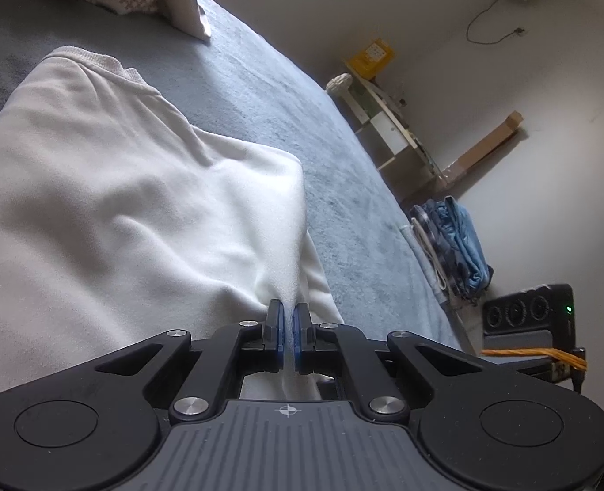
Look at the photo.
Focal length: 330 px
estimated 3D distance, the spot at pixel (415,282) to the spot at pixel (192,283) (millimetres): 539
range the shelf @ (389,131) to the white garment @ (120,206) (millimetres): 1673
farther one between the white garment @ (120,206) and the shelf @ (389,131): shelf
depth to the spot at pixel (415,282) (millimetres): 612
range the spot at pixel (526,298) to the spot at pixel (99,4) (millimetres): 534
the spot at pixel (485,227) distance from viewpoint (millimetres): 1684
